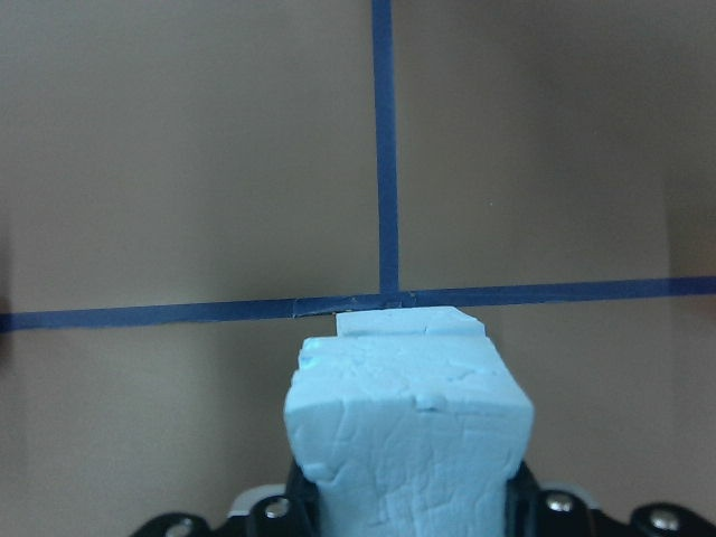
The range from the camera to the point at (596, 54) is 27.2 cm.
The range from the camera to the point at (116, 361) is 26.8 cm.
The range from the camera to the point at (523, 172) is 27.3 cm.
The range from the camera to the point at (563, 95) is 27.2 cm.
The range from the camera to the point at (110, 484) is 26.9 cm.
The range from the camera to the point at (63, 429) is 26.7 cm.
